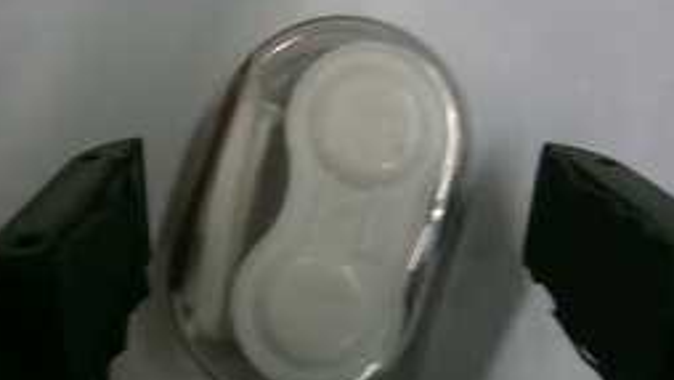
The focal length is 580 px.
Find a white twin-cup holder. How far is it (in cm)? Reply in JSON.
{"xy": [319, 213], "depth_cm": 9.0}
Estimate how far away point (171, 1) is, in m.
0.111
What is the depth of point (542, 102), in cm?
10.9
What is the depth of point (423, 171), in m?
0.092
